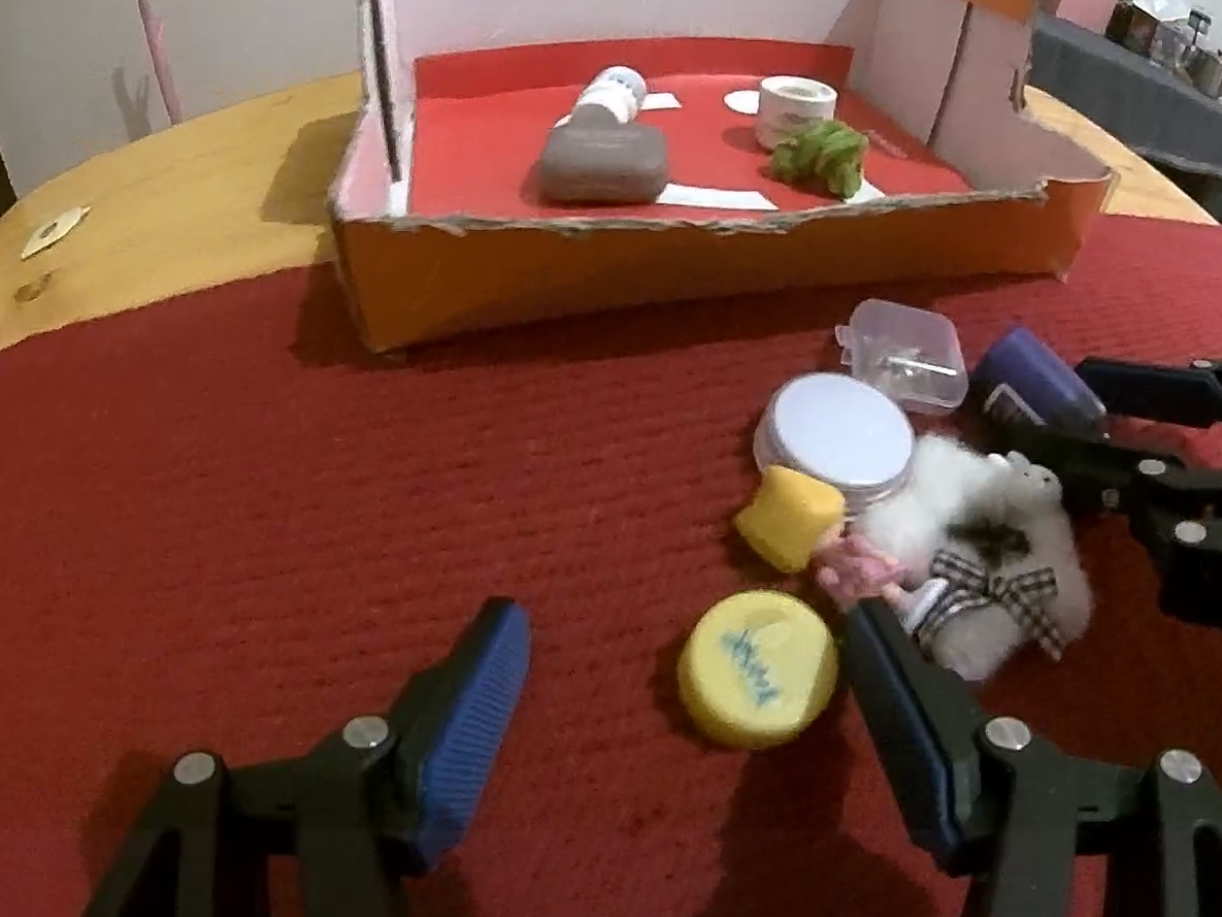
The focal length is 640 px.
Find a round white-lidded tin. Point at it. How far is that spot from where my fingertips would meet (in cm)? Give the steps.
Where the fingertips would meet: pixel (685, 611), depth ≈ 13.1 cm
Round white-lidded tin: pixel (840, 434), depth ≈ 15.1 cm
Ahead = object depth - fingertip depth = 15.1 - 13.1 = 2.0 cm
Right of the fingertips ≈ 3.8 cm
Down from the fingertips ≈ -3.8 cm
Total distance = √(ahead² + right² + down²) = √(2.0² + 3.8² + (-3.8)²) = 5.7 cm
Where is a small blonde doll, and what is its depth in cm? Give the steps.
Location: (815, 532)
Edges: (755, 496), (904, 591)
Size in pixels = √((904 - 755)² + (591 - 496)²) = 177 px
Real size ≈ 3.8 cm
Depth = focal length · real size / size in pixels = 640 · 3.8 / 177 = 13.7 cm
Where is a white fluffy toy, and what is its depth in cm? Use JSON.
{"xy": [980, 548], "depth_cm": 13.4}
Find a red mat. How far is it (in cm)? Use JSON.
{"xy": [273, 506], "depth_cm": 13.3}
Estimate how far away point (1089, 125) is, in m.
0.471
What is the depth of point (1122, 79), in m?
0.768
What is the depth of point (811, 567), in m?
0.137
